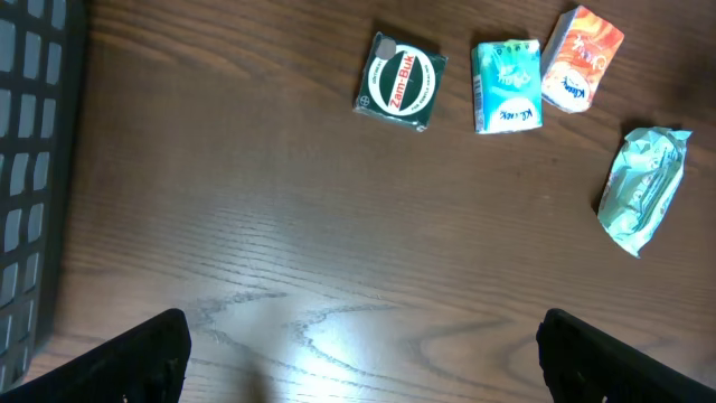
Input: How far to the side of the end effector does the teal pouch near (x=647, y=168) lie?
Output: 274 millimetres to the right
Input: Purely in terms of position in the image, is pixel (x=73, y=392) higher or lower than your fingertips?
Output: lower
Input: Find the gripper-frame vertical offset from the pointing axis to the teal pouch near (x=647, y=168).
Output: 50 millimetres down
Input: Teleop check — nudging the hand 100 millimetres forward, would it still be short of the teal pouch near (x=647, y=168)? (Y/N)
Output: Y
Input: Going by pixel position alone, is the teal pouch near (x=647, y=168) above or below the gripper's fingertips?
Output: above
